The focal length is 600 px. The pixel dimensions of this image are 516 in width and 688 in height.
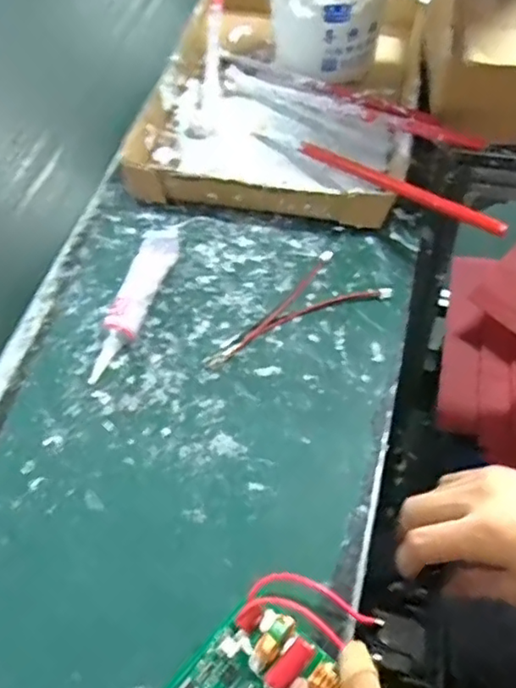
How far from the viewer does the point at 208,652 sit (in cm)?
33.1

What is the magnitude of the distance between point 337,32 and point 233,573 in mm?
487

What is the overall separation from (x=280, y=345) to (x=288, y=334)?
1.3 cm

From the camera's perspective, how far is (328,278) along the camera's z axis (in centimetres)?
47.8

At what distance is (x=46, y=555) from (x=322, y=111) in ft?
1.45

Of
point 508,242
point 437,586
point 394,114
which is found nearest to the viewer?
point 437,586

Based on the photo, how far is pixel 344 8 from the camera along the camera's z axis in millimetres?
553

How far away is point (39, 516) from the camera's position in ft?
1.26

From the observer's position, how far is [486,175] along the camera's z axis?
0.57 metres

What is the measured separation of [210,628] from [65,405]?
183 mm

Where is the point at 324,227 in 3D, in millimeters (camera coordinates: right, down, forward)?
(56, -97, 504)

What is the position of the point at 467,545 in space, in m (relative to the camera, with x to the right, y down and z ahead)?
(0.118, 0.114, 0.332)

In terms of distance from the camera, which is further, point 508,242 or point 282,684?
point 508,242

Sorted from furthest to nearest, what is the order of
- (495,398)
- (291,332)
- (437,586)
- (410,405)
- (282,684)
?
(410,405) > (495,398) > (291,332) > (437,586) > (282,684)

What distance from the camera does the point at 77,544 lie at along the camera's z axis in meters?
0.37

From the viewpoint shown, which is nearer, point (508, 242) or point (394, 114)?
point (394, 114)

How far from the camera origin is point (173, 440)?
1.337 ft

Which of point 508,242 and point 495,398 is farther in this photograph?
point 508,242

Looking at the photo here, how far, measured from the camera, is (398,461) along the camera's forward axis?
113.4cm

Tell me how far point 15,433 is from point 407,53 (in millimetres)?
540

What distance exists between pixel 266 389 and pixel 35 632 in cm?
20.4

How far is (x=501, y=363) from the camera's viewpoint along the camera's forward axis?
95.0cm

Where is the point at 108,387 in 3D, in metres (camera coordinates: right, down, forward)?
(-0.107, 0.031, 0.434)
